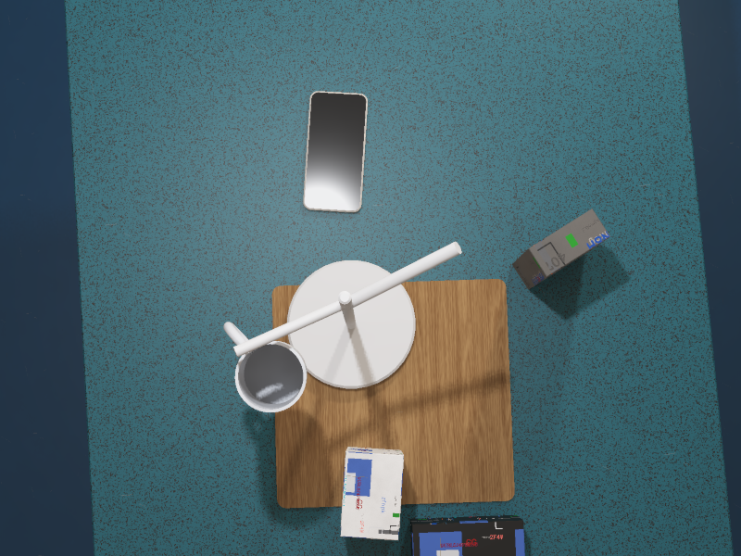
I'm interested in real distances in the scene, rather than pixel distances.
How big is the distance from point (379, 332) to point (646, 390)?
341 mm

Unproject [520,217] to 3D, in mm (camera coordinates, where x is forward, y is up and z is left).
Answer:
(1637, 77, -189)

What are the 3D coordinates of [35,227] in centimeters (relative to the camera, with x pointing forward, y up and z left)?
(252.1, 9.8, 65.1)

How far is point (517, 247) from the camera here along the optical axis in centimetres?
163.3

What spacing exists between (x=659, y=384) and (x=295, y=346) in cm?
45.6

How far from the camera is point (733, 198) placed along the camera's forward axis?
2.526 metres

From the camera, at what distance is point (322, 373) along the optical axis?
1602 millimetres

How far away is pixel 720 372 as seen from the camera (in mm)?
2495

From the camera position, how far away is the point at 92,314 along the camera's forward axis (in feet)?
5.332

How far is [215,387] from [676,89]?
2.281 ft

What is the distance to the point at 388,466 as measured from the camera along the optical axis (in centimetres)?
145.5

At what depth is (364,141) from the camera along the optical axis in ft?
5.375

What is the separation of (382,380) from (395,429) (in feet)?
0.209

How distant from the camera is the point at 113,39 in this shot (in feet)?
5.440
